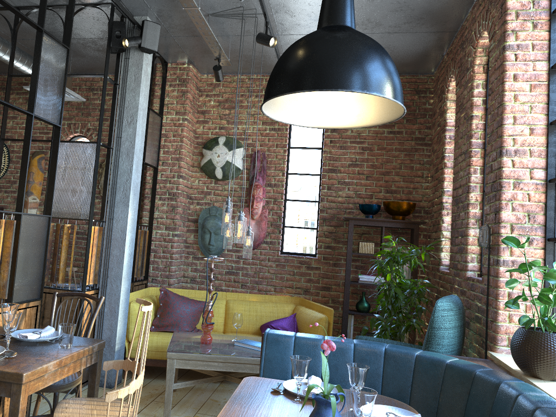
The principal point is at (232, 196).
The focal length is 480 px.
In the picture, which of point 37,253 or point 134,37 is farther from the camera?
point 134,37

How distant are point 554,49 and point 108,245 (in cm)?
356

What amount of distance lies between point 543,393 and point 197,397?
274 centimetres

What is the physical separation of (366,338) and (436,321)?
0.95 metres

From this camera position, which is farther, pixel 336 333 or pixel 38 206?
pixel 38 206

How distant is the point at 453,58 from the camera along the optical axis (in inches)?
171

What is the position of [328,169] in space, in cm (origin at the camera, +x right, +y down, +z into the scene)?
(108, -30, 540)

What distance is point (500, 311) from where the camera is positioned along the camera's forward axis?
2806 mm

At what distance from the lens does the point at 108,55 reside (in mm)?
4155

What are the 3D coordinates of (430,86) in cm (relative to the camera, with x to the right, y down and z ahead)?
(217, -121, 525)

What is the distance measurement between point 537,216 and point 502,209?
0.62 ft

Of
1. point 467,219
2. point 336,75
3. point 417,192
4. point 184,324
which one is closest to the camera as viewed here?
point 336,75

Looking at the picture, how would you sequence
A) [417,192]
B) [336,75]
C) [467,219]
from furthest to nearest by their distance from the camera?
[417,192] → [467,219] → [336,75]

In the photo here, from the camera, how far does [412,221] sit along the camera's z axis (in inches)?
189

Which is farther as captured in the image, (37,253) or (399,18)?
(399,18)

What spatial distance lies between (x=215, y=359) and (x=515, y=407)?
2.03m

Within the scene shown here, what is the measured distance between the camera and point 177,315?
4.74 meters

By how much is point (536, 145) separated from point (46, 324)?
3.82 meters

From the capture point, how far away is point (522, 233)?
2.81 m

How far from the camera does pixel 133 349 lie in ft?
14.5

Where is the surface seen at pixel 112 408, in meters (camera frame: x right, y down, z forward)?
(-0.62, 1.10, 2.48)

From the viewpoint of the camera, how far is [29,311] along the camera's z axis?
3.29 metres

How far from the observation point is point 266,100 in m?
1.70
